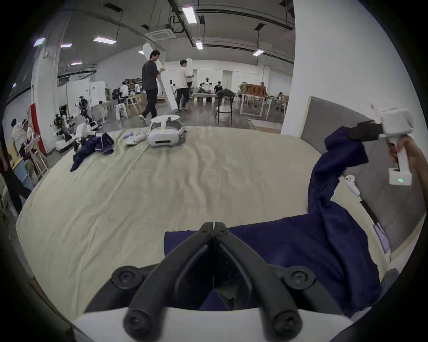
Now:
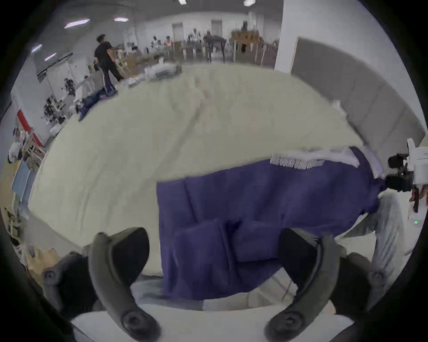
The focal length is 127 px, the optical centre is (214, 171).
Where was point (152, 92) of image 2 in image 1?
[145, 171]
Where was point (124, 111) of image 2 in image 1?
[110, 194]
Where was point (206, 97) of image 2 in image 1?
[209, 206]
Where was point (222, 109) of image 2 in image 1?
hidden
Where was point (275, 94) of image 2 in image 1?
[292, 190]
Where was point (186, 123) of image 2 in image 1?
hidden
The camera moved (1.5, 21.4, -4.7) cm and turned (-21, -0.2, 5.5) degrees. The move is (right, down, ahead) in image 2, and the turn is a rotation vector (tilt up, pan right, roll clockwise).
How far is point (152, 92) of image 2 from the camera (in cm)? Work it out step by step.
In image 1: (145, 171)
Lens distortion: too large to triangulate
Estimated depth: about 43.2 cm
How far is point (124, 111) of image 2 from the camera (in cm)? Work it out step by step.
In image 1: (110, 194)
Lens distortion: too large to triangulate
Estimated depth: about 36.5 cm
